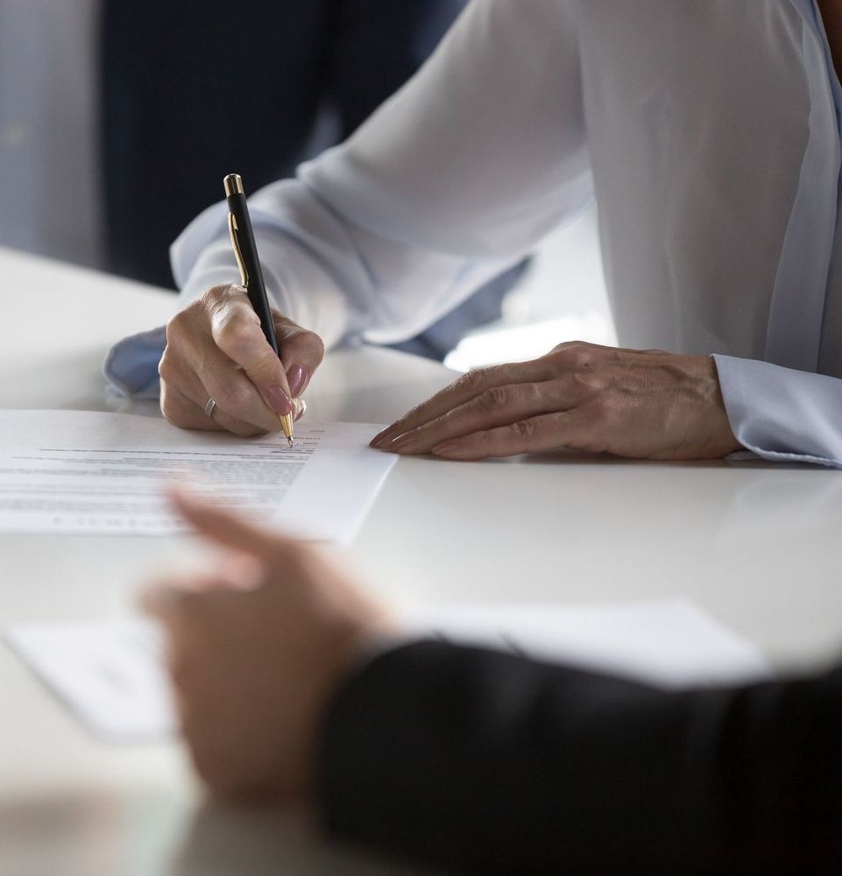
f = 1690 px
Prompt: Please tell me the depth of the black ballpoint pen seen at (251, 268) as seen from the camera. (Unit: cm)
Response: 79.4 centimeters

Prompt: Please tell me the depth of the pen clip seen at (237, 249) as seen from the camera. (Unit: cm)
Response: 79.5 centimeters

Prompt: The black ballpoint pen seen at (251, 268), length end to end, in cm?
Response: 13.0 centimeters

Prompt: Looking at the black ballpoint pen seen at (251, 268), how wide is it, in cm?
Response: 0.9 centimeters

